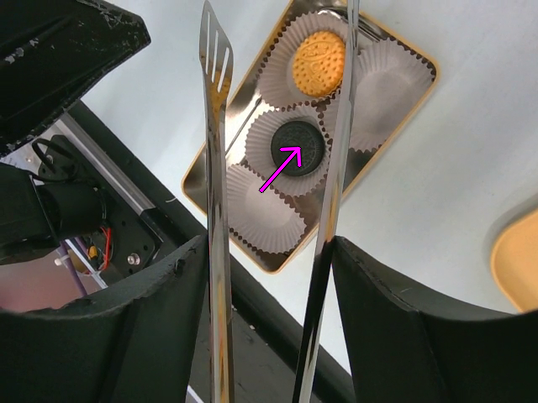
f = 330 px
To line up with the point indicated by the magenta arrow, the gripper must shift right.
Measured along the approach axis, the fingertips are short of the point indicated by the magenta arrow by 12.7 cm.
